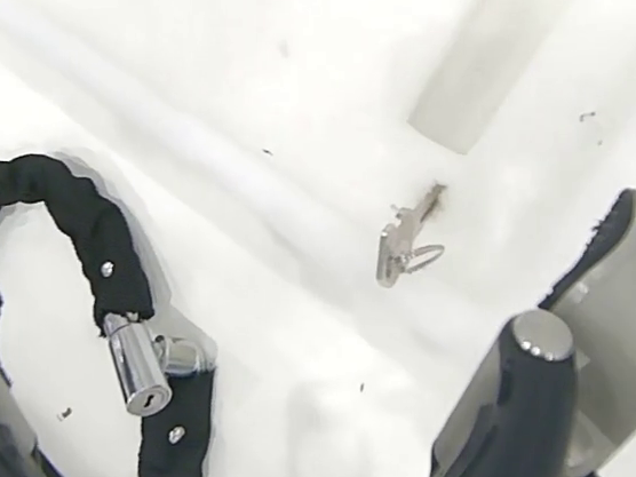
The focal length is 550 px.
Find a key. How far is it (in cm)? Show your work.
Position in the image: (404, 247)
Opposite edges: (396, 213), (431, 263)
Size in pixels = √((431 − 396)² + (263 − 213)²) = 61 px
True size ≈ 2.1 cm
Depth = focal length × true size / size in pixels = 550 × 2.1 / 61 = 18.9 cm
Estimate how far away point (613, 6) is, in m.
0.152
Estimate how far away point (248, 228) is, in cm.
24.5
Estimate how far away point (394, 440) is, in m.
0.222
